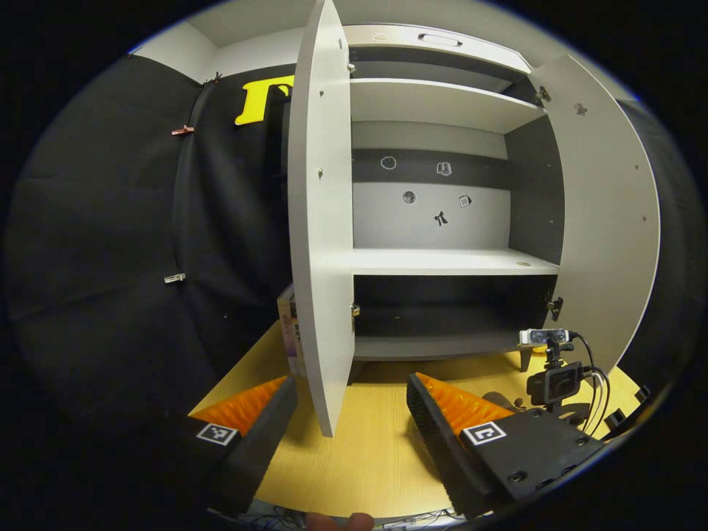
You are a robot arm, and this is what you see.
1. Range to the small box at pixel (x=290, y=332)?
roughly 21.9 inches
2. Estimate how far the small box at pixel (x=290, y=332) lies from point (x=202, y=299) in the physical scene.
roughly 21.5 inches
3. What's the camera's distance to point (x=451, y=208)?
roughly 25.3 inches
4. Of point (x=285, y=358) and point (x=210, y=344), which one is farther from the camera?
point (x=210, y=344)
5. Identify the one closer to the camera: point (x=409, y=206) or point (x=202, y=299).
point (x=409, y=206)
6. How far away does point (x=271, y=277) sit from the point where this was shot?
roughly 36.5 inches
